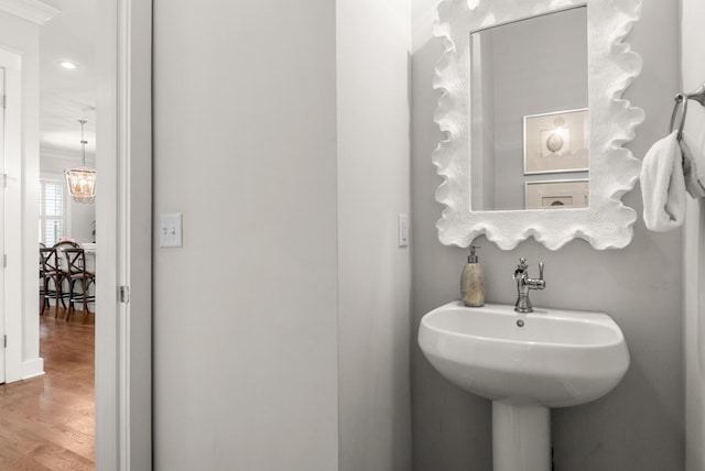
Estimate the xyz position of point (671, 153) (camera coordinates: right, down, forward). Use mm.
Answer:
(727, -187, 924)

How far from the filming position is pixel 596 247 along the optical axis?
4.21ft

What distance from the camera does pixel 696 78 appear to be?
103cm

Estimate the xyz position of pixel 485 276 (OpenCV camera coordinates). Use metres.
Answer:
(0.49, 0.15, 1.50)

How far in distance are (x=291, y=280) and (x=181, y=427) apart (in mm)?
675

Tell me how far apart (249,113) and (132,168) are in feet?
1.50

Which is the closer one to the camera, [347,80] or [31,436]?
[347,80]

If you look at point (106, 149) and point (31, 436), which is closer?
point (106, 149)

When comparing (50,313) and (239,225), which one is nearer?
(239,225)

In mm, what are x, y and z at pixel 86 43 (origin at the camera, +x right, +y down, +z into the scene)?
(-2328, -1682, 3547)

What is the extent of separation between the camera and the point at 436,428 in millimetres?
1567

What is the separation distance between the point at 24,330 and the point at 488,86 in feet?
12.1

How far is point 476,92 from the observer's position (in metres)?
1.51

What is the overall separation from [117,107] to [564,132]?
150cm

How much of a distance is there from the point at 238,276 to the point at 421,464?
105cm

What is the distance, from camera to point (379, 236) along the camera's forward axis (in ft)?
4.45

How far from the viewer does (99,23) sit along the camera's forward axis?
1343 mm

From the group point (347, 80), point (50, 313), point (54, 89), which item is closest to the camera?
point (347, 80)

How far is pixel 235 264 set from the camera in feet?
4.05

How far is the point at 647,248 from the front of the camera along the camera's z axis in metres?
1.26

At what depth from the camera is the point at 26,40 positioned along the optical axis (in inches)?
123

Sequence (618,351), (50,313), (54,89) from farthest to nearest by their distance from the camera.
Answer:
(50,313)
(54,89)
(618,351)

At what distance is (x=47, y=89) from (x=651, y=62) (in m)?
5.65
